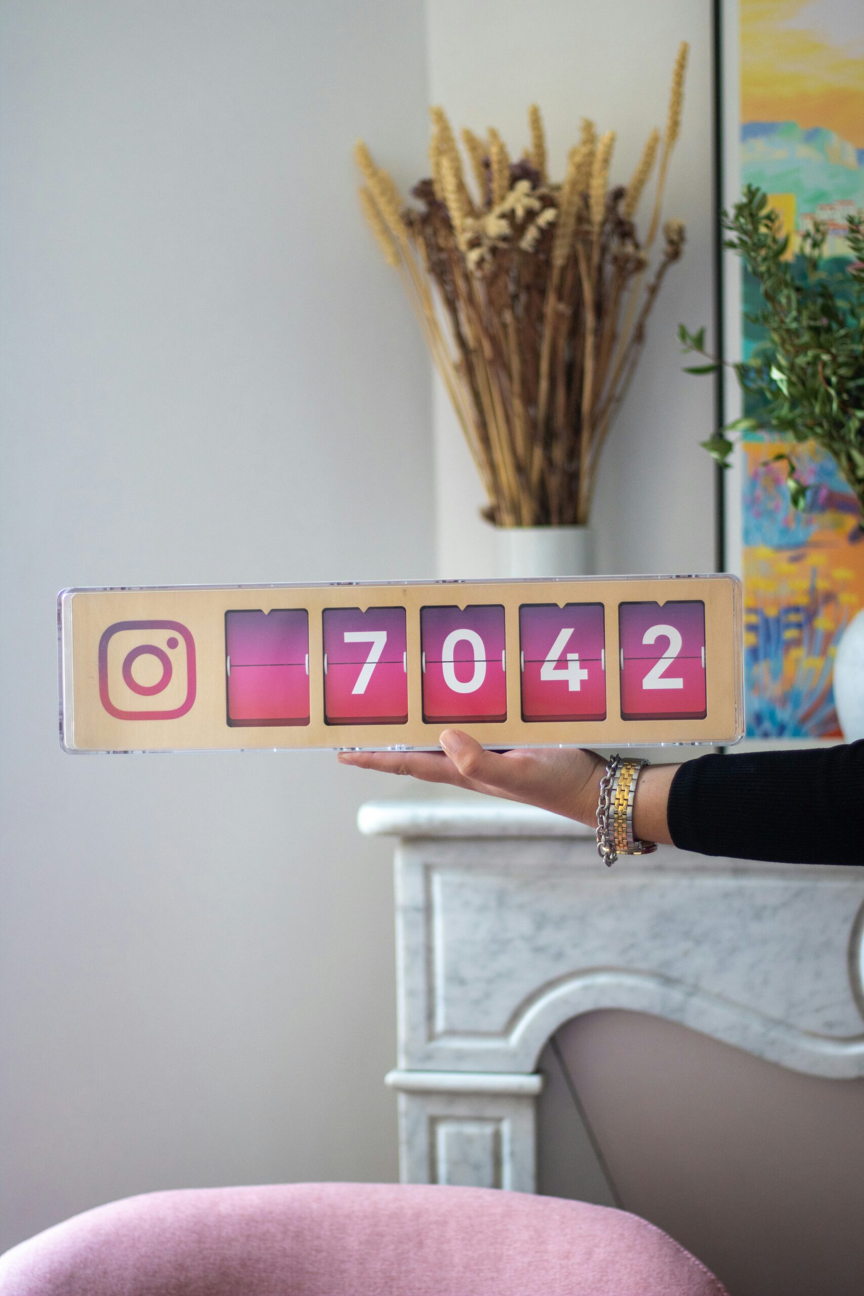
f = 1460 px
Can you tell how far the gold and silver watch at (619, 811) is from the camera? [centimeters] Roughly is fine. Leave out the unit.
93

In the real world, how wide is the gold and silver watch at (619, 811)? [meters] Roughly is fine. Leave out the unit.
0.02

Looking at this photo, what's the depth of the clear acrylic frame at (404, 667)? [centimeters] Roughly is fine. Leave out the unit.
85

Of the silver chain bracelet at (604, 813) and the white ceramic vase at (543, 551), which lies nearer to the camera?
silver chain bracelet

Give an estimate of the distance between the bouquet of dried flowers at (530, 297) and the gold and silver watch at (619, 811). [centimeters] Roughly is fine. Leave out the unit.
66

